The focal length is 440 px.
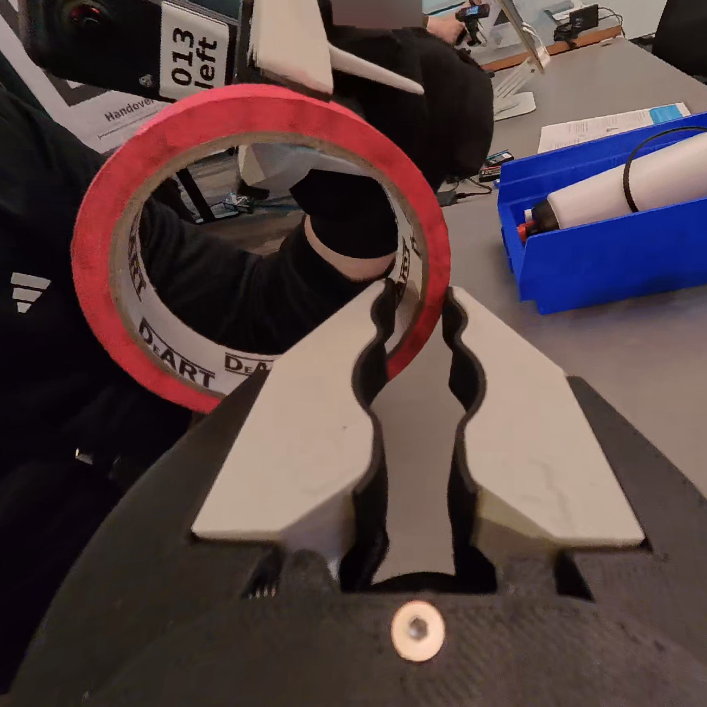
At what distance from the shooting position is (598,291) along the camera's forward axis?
409 mm

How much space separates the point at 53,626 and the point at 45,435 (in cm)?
35.8

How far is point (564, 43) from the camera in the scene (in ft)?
4.739

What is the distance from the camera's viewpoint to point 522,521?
0.210 ft

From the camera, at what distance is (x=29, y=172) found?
366 mm

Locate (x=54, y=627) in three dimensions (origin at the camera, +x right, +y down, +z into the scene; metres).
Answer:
(-0.035, 0.033, 0.061)

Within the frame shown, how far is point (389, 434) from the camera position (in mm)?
401

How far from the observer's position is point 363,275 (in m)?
0.350

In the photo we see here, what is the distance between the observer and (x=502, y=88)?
1189 millimetres

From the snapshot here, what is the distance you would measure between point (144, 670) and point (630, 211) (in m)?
0.552

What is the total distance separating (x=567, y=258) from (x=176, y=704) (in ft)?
1.382

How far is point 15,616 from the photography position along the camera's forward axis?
0.366 metres

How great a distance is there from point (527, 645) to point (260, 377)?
0.223 ft

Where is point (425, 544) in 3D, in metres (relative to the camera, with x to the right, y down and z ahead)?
(0.054, 0.134, 0.312)

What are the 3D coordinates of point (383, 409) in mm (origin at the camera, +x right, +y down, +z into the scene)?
(34, 52, 428)

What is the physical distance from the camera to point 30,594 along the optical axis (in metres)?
0.367
